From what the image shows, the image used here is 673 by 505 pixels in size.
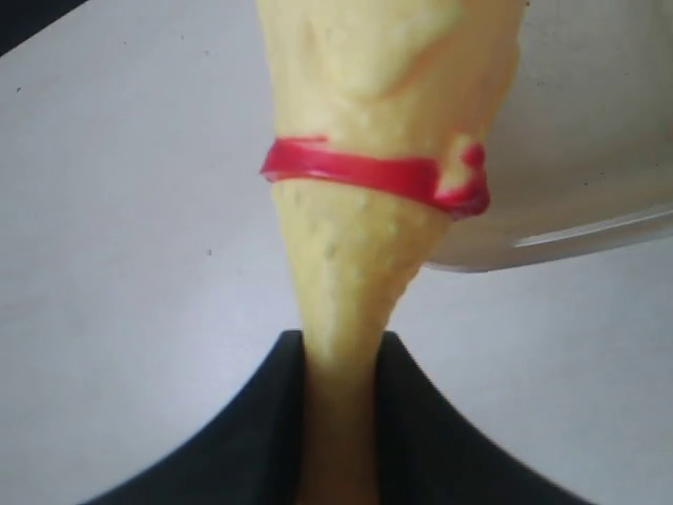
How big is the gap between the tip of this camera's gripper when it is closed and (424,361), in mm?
191

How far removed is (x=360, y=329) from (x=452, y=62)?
0.049 metres

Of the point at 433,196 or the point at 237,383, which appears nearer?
the point at 433,196

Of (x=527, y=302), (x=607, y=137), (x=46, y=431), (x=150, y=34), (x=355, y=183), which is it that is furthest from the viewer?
(x=46, y=431)

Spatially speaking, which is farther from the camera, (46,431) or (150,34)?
(46,431)

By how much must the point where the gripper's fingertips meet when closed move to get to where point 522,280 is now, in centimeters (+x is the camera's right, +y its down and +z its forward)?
(9.9, -0.4, 15.9)

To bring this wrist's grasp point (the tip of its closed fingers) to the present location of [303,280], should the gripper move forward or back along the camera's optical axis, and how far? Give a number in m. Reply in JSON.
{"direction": "back", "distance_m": 0.023}

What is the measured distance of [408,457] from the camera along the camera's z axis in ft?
0.234

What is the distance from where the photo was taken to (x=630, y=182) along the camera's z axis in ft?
0.826

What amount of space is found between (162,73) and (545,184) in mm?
266

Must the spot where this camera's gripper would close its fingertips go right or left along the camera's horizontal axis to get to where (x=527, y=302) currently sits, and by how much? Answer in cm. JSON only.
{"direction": "right", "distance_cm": 10.1}

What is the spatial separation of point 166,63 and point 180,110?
0.036m

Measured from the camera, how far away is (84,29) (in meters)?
0.395

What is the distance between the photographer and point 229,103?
1.139 ft

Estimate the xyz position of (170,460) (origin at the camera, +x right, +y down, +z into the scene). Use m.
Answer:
(-0.022, 0.030, 0.069)

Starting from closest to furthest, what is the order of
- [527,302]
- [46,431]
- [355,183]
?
[355,183], [527,302], [46,431]

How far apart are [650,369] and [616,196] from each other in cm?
8.7

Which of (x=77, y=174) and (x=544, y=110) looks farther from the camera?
(x=77, y=174)

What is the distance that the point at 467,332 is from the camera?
290 mm

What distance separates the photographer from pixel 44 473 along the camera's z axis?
1.344ft

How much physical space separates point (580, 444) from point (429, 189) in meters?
0.241

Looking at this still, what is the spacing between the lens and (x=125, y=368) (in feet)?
1.244

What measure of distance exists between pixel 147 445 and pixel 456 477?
1.191 feet

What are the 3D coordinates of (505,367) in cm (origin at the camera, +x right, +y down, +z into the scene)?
(9.2, 7.5, 28.2)

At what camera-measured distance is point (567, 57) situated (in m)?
0.260

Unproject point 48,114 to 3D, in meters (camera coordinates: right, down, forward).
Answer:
(-0.223, -0.090, 0.408)

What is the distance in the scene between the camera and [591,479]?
0.267 metres
